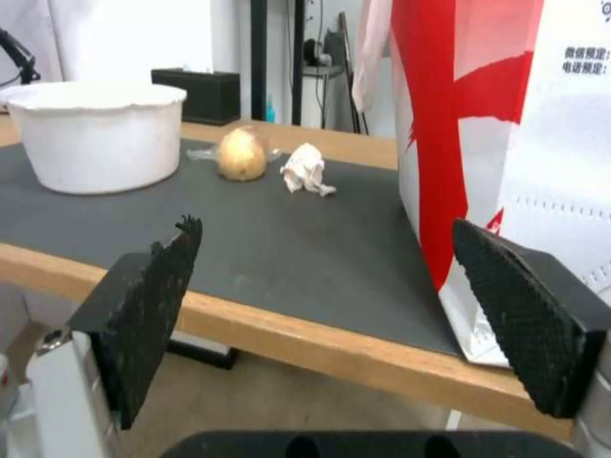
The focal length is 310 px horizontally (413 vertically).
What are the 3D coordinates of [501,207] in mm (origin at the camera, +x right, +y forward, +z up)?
(133, 209, 10)

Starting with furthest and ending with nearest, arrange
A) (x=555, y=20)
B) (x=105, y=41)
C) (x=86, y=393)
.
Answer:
(x=105, y=41)
(x=555, y=20)
(x=86, y=393)

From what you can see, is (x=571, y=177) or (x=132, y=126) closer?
(x=571, y=177)

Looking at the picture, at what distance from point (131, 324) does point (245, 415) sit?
45.28 inches

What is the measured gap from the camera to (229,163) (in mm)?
487

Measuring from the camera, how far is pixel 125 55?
3.082 ft

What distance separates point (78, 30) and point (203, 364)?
3.172ft

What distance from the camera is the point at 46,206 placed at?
391 millimetres

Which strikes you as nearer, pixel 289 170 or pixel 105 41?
pixel 289 170

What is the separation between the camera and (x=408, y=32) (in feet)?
0.83

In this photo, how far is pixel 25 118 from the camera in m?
0.38

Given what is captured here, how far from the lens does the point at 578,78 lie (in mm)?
182

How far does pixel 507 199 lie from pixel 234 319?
220 mm

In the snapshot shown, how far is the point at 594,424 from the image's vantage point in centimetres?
7.1

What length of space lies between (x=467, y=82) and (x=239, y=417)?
112.0 cm

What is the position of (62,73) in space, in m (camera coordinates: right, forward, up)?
(-0.802, 1.008, 0.379)

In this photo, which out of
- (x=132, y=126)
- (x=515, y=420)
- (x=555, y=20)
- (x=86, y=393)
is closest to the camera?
(x=86, y=393)

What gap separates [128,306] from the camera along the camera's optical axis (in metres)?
0.08

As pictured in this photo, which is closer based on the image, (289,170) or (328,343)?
(328,343)

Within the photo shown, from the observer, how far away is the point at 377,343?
0.25m

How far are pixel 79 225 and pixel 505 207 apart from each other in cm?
43.5

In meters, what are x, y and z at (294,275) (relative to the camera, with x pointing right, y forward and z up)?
(-0.012, 0.318, -0.037)

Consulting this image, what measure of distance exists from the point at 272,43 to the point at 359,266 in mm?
1156
